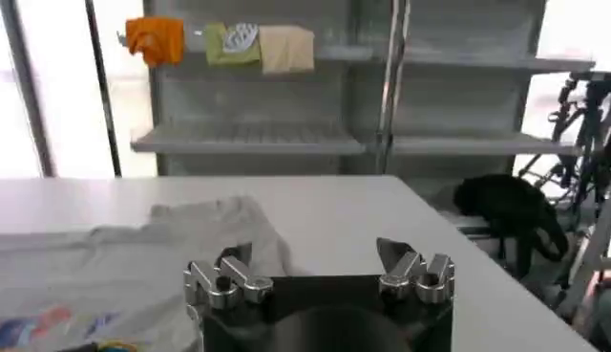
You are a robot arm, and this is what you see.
Query: Could you estimate how far the shirt seen at (135,263) is from the camera? Answer in m. Answer in JSON.
Result: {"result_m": 0.405}
Query: How far are pixel (73,321) and the shirt seen at (135,263) from each other? Answer in m. Answer in JSON.
Result: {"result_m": 0.101}
Query: Does pixel (213,250) lie farther from the camera than pixel (507,50)? Answer in JSON.
Result: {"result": false}
Query: For this image, determine the depth of pixel (567,263). Answer in m. Answer in JSON.
Result: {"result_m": 1.391}
Query: Camera-wise, pixel (73,89) or pixel (118,251), which is closer? Answer in JSON.
Result: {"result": "pixel (118,251)"}
